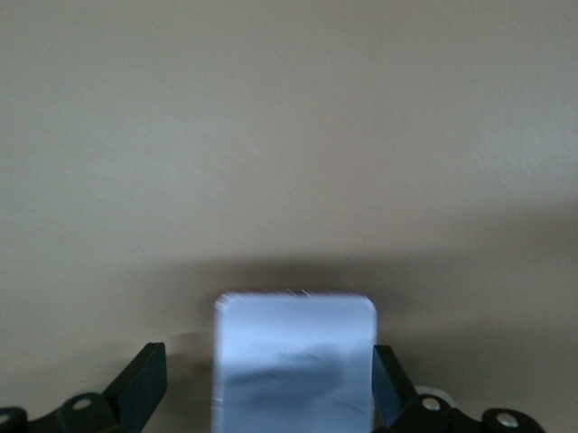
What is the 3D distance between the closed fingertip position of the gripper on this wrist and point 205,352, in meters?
0.032

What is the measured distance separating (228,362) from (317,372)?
0.120 ft

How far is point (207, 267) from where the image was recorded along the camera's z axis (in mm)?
170

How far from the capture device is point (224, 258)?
0.561 ft

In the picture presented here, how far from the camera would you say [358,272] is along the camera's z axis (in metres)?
0.178

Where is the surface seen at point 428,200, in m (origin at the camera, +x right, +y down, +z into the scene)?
(0.071, -0.010, 0.182)

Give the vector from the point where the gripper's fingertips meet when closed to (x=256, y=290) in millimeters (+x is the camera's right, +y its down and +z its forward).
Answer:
(-7, -28, 7)

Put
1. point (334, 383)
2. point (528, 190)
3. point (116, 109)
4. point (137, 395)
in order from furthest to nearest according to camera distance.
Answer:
point (528, 190) → point (116, 109) → point (334, 383) → point (137, 395)

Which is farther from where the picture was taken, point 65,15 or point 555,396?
point 555,396

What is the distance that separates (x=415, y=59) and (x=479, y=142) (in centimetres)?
5.5

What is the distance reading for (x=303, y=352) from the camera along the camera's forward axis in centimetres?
14.3

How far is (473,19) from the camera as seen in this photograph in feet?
0.603

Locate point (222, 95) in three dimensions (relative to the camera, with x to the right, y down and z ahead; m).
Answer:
(-0.034, -0.061, 0.171)

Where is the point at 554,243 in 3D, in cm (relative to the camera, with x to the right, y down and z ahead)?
(14.3, 1.2, 18.9)

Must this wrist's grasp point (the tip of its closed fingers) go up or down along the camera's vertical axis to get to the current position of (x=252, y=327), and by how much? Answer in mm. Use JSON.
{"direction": "up", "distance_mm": 19}

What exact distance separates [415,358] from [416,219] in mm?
72

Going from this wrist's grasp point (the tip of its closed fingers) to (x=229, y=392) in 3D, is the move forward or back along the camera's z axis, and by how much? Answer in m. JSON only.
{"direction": "back", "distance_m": 0.023}

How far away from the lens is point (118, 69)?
0.542ft

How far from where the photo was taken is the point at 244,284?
0.562ft

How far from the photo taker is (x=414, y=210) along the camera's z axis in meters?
0.181

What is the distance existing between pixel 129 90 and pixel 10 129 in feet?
0.184

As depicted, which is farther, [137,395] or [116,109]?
[116,109]

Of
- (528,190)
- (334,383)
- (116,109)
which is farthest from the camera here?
(528,190)

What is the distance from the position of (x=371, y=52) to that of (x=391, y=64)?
12mm

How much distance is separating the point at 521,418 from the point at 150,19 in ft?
0.694

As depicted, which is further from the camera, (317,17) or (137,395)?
(317,17)

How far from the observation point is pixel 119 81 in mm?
165
